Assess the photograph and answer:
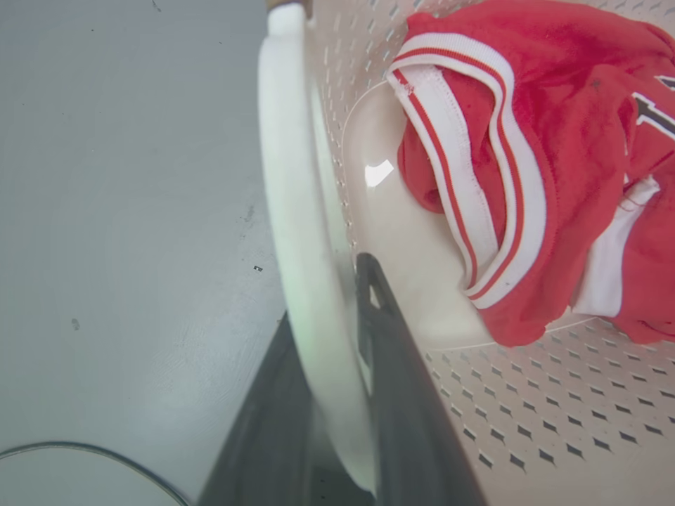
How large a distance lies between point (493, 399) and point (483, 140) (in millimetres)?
158

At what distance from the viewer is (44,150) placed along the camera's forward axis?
0.414m

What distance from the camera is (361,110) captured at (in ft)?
0.850

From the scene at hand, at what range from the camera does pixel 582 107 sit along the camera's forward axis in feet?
0.587

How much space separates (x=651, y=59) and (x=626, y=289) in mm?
139

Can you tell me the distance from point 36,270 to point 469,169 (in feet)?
1.626

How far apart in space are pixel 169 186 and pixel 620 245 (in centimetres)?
41.3

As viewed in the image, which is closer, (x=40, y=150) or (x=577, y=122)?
(x=577, y=122)

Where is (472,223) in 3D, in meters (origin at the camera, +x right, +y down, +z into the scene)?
(0.088, -0.019, 0.221)

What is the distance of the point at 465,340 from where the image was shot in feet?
0.857

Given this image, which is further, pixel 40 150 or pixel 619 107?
pixel 40 150

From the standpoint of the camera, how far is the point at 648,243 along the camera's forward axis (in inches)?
7.52

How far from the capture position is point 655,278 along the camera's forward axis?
0.194 metres

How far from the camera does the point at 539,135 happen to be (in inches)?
7.60

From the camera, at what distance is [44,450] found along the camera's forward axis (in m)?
0.391

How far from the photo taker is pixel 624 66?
0.607 ft

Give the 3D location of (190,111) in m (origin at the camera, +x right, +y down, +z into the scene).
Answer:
(-0.172, -0.166, 0.401)

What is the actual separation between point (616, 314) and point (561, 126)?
12.5 centimetres

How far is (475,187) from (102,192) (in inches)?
16.34

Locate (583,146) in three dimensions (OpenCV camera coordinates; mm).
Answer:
(137, -59, 182)
